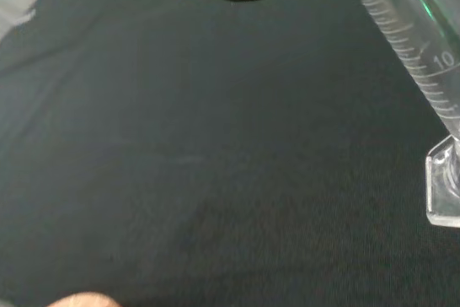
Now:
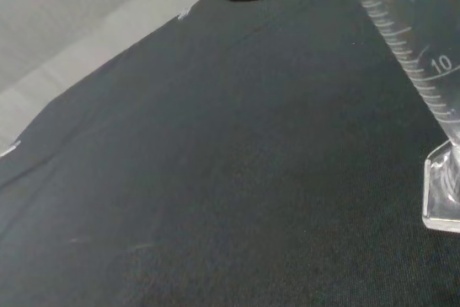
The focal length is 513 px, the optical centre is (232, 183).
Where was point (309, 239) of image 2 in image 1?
[352, 183]
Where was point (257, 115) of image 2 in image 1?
[303, 52]
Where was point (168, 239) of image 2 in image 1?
[217, 158]
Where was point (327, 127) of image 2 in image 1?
[373, 81]
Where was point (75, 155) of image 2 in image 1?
[104, 49]
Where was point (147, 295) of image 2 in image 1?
[202, 206]
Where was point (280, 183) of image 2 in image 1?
[327, 127]
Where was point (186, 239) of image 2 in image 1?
[236, 162]
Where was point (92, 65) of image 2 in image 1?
out of view
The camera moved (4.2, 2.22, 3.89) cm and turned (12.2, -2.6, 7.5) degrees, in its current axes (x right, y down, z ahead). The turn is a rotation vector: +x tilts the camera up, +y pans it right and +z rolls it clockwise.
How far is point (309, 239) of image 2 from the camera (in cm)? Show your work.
Match in image 1: (352, 183)
Lens distortion: small
Without the rotation = (352, 183) rotated by (-12.2, 2.6, -7.5) degrees = (386, 276)
Shift in x = 386 − 309 = 77 px
Pixels from centre = 386 − 232 = 154 px
Depth = (focal length × move right − pixels from centre × move ahead) / shift = (513 × 4.2 − 154 × 3.89) / 77 = (2154.6 − 599.06) / 77 = 1555.54 / 77 = 20.2 cm
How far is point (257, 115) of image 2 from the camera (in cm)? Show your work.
Match in image 1: (303, 52)
Lens distortion: small
Without the rotation = (303, 52) rotated by (-12.2, 2.6, -7.5) degrees = (314, 154)
Shift in x = 314 − 257 = 57 px
Pixels from centre = 314 − 232 = 82 px
Depth = (focal length × move right − pixels from centre × move ahead) / shift = (513 × 4.2 − 82 × 3.89) / 57 = (2154.6 − 318.98) / 57 = 1835.62 / 57 = 32.2 cm
